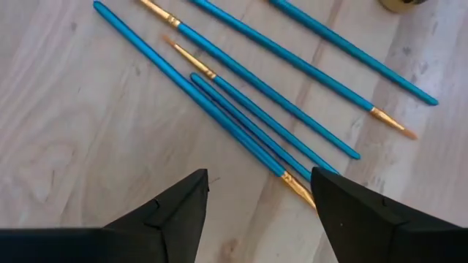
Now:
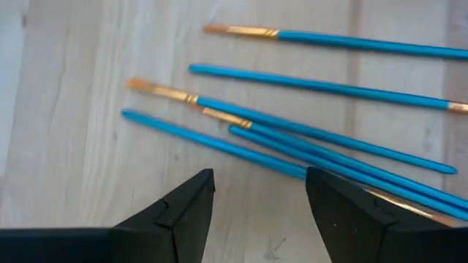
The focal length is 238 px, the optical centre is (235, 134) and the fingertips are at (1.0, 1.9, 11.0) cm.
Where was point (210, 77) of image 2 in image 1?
[195, 7]
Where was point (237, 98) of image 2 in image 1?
[216, 39]
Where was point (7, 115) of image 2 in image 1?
out of view
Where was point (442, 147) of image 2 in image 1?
[357, 139]
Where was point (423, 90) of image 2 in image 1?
[361, 92]
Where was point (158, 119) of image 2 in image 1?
[129, 27]
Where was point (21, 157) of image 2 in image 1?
out of view
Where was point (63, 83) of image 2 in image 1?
out of view
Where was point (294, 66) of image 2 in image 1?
[275, 32]
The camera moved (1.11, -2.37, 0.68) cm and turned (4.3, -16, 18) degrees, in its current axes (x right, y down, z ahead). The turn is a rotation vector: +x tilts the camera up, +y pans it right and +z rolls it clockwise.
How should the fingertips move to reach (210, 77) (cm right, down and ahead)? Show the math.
Match in image 1: (195, 7)
Lens distortion: small
Without the rotation = (195, 7) rotated by (-4.3, 16, -18) degrees = (229, 39)
Shift in y = 39 - 77 = -38 px
Pixels from centre = 39 - 134 = -95 px
Depth = (focal length * move down - pixels from centre * move ahead) / shift = (238 * (-2.37) - (-95) * 0.68) / (-38) = (-564.06 - (-64.6)) / (-38) = -499.46 / (-38) = 13.1 cm
Right of the camera = (x - centre x) * depth / focal length = (210 - 235) * 13.1 / 238 = -1.4 cm
Down from the camera = (y - centre y) * depth / focal length = (77 - 134) * 13.1 / 238 = -3.1 cm
Offset = (right, down, depth) - fingertips = (-1.4, -3.1, 13.1) - (1.0, 1.9, 11.0) = (-2.4, -5.0, 2.1) cm
Between the fingers? no
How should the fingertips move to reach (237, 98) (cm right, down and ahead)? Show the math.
Match in image 1: (216, 39)
Lens distortion: small
Without the rotation = (216, 39) rotated by (-4.3, 16, -18) degrees = (256, 59)
Shift in y = 59 - 98 = -39 px
Pixels from centre = 59 - 134 = -75 px
Depth = (focal length * move down - pixels from centre * move ahead) / shift = (238 * (-2.37) - (-75) * 0.68) / (-39) = (-564.06 - (-51)) / (-39) = -513.06 / (-39) = 13.2 cm
Right of the camera = (x - centre x) * depth / focal length = (237 - 235) * 13.2 / 238 = 0.1 cm
Down from the camera = (y - centre y) * depth / focal length = (98 - 134) * 13.2 / 238 = -2.0 cm
Offset = (right, down, depth) - fingertips = (0.1, -2.0, 13.2) - (1.0, 1.9, 11.0) = (-0.9, -3.9, 2.2) cm
Between the fingers? no
